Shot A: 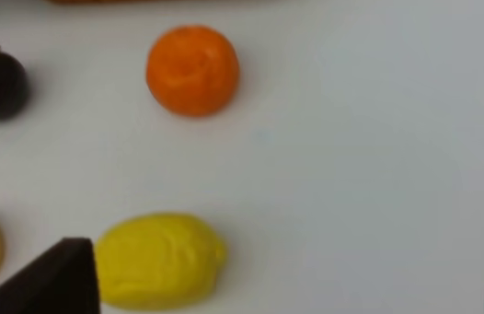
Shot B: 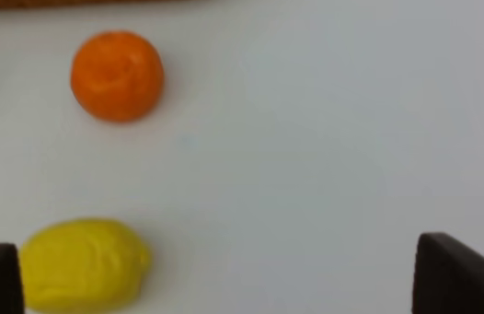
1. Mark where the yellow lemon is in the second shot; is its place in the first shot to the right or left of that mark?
Right.
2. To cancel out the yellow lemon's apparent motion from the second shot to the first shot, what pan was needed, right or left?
Right.
